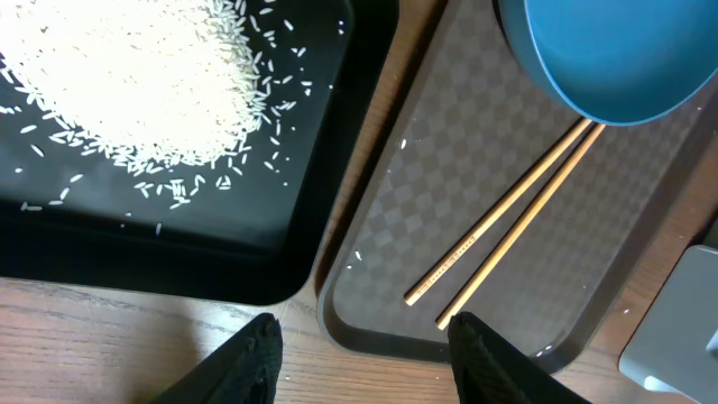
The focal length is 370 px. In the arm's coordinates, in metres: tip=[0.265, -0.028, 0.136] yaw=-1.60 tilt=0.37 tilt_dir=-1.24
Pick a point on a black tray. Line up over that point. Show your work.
Black tray: at (230, 253)
Spot straight below the gripper: (278, 184)
Offset right in the picture ≈ -0.033 m
Offset up in the picture ≈ -0.042 m
Picture right, in the arm's axes = (cos(yaw), sin(yaw)) = (cos(-1.60), sin(-1.60)) = (-0.029, -1.000)
Picture up, in the arm's axes = (-sin(yaw), cos(yaw)) = (1.000, -0.029)
Move = offset right × picture right + offset up × picture up = -0.033 × (-0.029, -1.000) + (-0.042) × (1.000, -0.029) = (-0.041, 0.034) m
Goal = tip + move = (0.265, -0.028) + (-0.041, 0.034) = (0.224, 0.006) m
Length of the move = √((-0.041)² + 0.034²) = 0.053 m
Lined up before moving (within 0.02 m)? 0.053 ≥ 0.02, so no
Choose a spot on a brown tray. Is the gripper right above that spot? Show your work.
Brown tray: at (479, 122)
Spot straight below the gripper: (278, 184)
Offset right in the picture ≈ 0.142 m
Offset up in the picture ≈ 0.034 m
Picture right, in the arm's axes = (cos(yaw), sin(yaw)) = (cos(-1.60), sin(-1.60)) = (-0.029, -1.000)
Picture up, in the arm's axes = (-sin(yaw), cos(yaw)) = (1.000, -0.029)
Move = offset right × picture right + offset up × picture up = 0.142 × (-0.029, -1.000) + 0.034 × (1.000, -0.029) = (0.030, -0.143) m
Goal = tip + move = (0.265, -0.028) + (0.030, -0.143) = (0.295, -0.171) m
Length of the move = √(0.030² + (-0.143)²) = 0.146 m
Lined up (within 0.02 m)? 0.146 ≥ 0.02, so no
